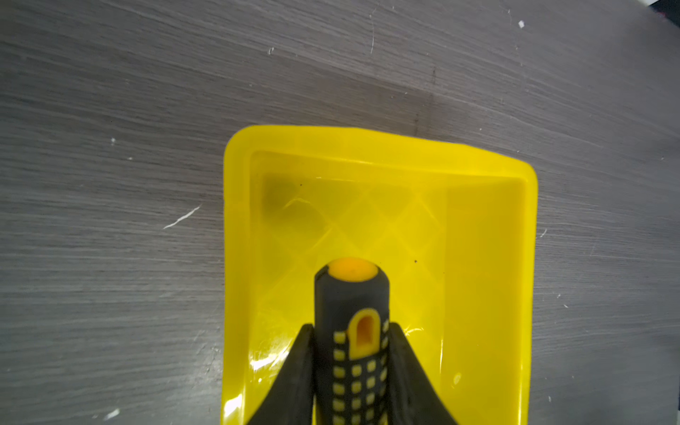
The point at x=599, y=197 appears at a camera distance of 298 mm.
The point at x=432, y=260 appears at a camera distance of 209 mm.
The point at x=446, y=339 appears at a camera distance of 209 mm.
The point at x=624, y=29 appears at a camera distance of 318 mm.
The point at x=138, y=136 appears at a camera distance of 146 mm.
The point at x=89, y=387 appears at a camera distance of 140 mm.
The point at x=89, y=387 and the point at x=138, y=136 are 143 mm apart.
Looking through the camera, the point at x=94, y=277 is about 140 mm away.
